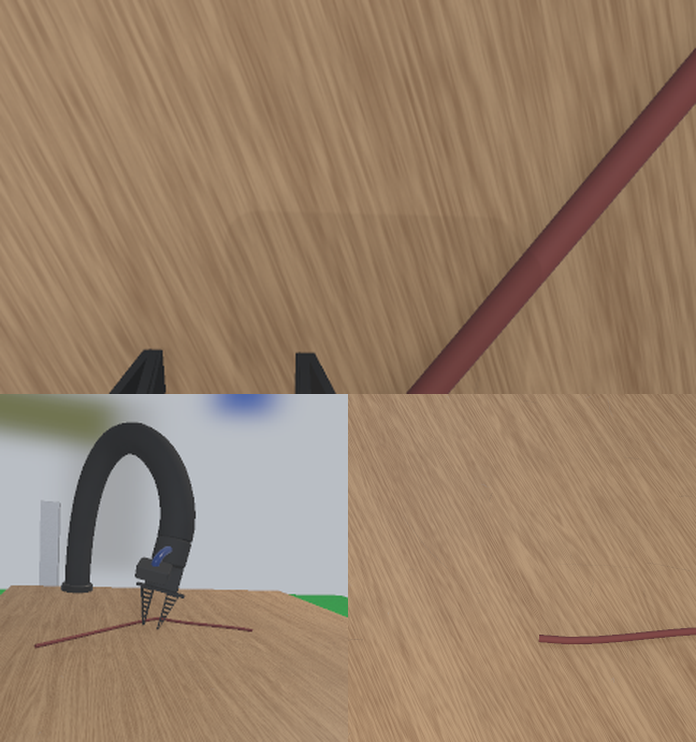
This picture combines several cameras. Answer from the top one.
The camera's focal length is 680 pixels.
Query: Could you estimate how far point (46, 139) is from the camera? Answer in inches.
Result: 5
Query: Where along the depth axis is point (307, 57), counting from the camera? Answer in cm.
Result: 12
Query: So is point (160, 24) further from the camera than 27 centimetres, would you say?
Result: no
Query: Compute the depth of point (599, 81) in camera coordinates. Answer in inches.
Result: 6
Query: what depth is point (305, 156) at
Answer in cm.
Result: 13
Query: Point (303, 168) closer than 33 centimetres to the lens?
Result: yes
